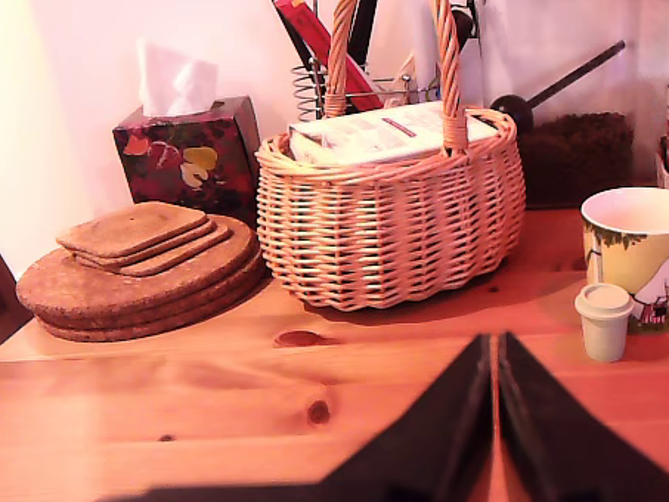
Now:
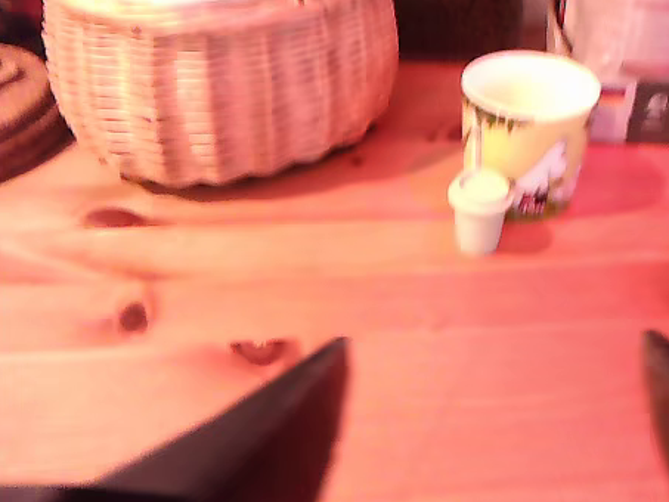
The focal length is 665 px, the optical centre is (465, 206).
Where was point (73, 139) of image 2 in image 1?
[269, 280]
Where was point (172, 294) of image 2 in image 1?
[347, 394]
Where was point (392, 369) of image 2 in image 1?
hidden
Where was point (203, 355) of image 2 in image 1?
hidden
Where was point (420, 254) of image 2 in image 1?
[553, 361]
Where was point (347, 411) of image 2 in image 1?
[497, 486]
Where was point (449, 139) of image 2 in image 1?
[573, 269]
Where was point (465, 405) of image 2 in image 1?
hidden
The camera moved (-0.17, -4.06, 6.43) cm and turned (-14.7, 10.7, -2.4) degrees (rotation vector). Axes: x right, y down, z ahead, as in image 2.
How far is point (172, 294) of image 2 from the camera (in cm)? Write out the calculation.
Same point in image 1: (347, 394)
Lens distortion: small
Corrected for the turn = (347, 394) rotated by (14.7, -10.7, 2.4) degrees = (215, 215)
Shift in y = 215 - 294 = -79 px
Pixels from centre = 215 - 206 = 9 px
Depth = (focal length * move down - pixels from centre * move ahead) / shift = (665 * (-4.06) - 9 * 6.43) / (-79) = (-2699.9 - 57.87) / (-79) = -2757.77 / (-79) = 34.9 cm
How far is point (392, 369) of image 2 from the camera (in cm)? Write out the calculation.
Same point in image 1: hidden, so can't triangulate
Depth by eye ~ 31.8 cm
